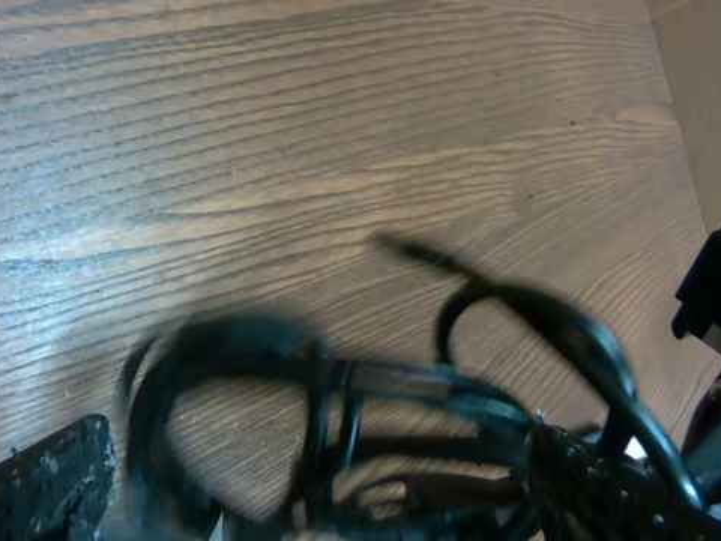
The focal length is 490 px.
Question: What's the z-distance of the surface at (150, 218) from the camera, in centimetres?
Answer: 22.1

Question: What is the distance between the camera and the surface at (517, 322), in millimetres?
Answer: 412

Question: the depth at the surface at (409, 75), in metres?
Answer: 0.363

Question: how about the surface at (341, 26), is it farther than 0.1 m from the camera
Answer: Yes.

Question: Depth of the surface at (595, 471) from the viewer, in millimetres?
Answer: 77

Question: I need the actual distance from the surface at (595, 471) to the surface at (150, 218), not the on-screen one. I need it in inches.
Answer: 8.0

